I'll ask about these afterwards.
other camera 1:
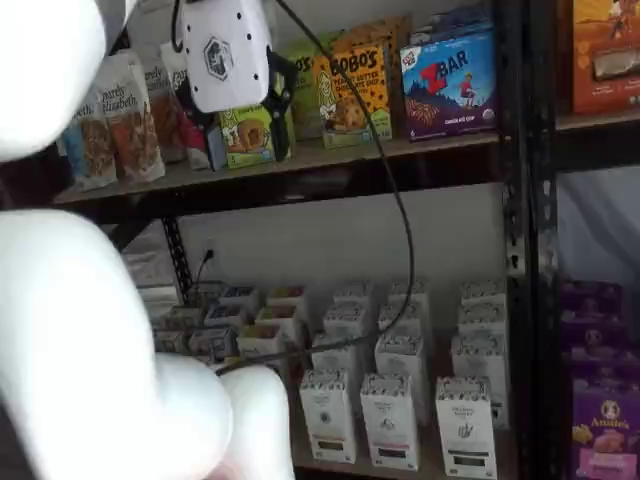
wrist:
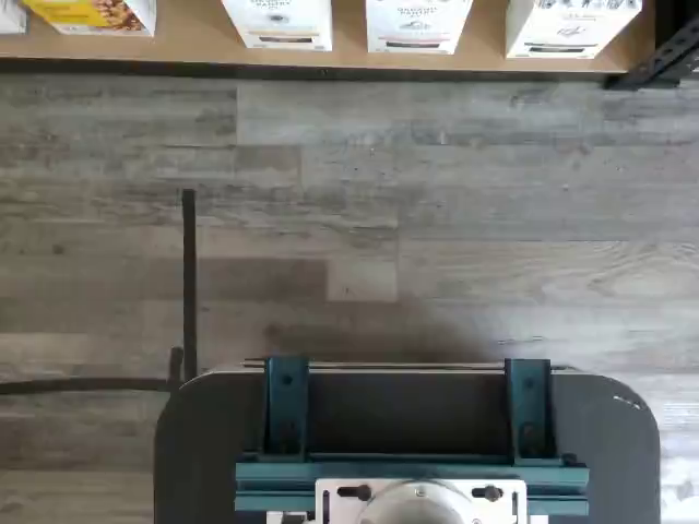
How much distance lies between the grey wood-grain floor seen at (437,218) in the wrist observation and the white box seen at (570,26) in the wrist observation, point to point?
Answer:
320 mm
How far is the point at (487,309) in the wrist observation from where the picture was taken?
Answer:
985 mm
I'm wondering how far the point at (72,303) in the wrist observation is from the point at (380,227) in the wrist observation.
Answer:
481 mm
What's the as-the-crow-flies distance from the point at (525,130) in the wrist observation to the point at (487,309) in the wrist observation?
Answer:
273 mm
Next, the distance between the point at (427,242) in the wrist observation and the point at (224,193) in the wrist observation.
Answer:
316 mm
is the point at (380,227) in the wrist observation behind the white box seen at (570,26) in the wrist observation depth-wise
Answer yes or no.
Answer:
yes
